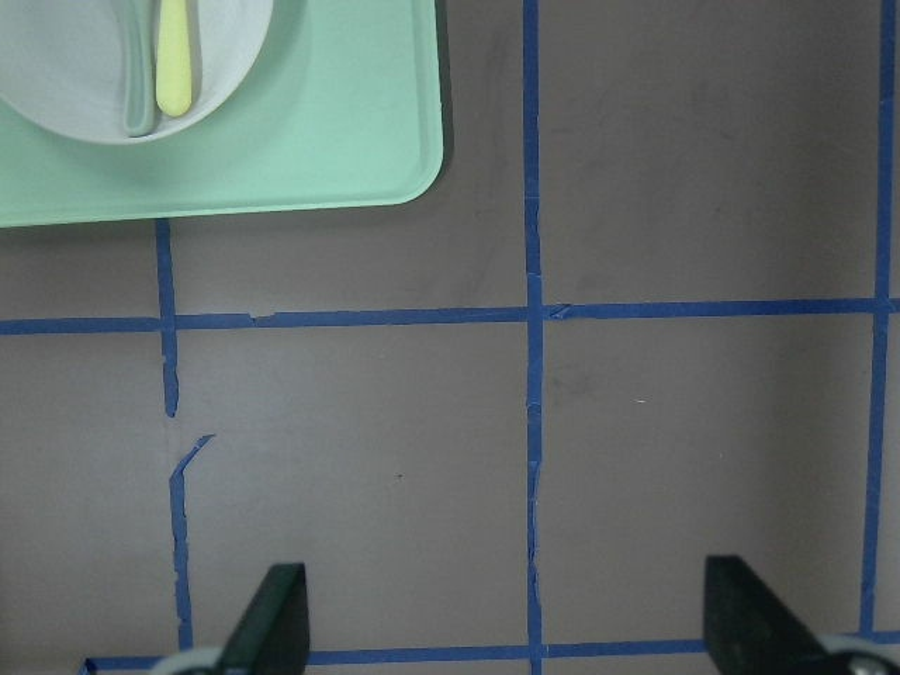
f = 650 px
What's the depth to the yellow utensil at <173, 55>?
0.407 m

